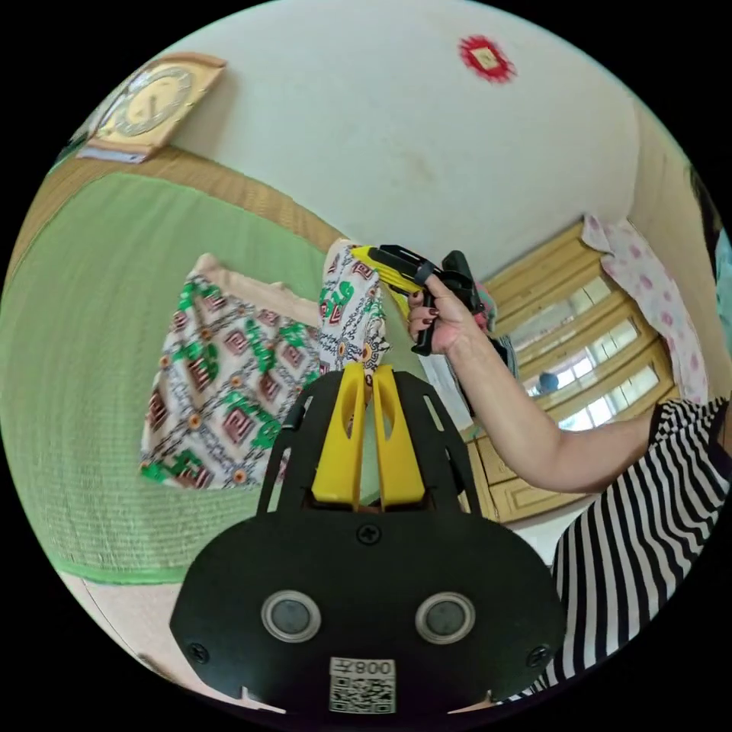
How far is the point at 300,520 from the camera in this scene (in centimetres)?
4.9
